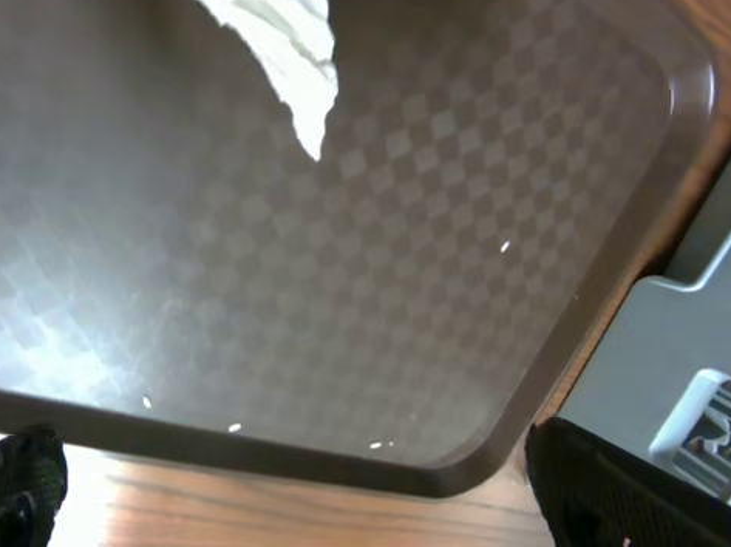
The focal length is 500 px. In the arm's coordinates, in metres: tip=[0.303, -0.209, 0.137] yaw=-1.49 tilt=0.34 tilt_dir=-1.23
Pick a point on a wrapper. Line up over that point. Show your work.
Wrapper: at (282, 45)
Spot straight below the gripper: (184, 233)
Gap right in the image ~ 0.039 m
Gap up in the image ~ 0.077 m
Image right, in the arm's axes = (cos(yaw), sin(yaw)) = (cos(-1.49), sin(-1.49)) = (0.081, -0.997)
Image up, in the arm's axes = (-sin(yaw), cos(yaw)) = (0.997, 0.081)
Move = gap right * image right + gap up * image up = 0.039 * (0.081, -0.997) + 0.077 * (0.997, 0.081) = (0.080, -0.033) m
Goal = tip + move = (0.303, -0.209) + (0.080, -0.033) = (0.383, -0.242) m
Distance to move = sqrt(0.080**2 + (-0.033)**2) = 0.087 m
Lined up already (within 0.02 m)? 0.087 >= 0.02, so no
